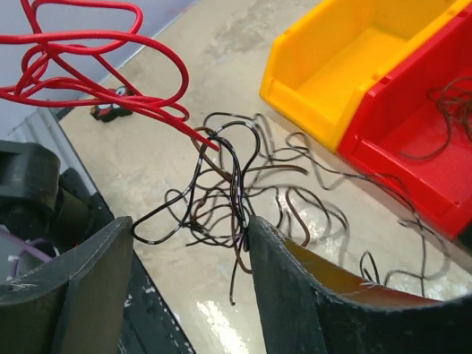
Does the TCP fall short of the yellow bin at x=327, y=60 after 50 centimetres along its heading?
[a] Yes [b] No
b
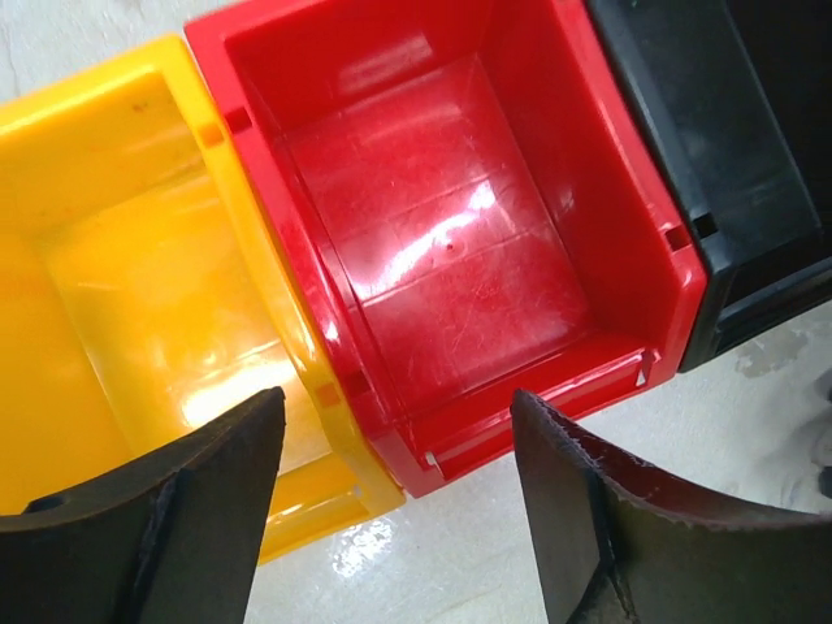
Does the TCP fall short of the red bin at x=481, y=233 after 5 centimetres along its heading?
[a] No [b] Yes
b
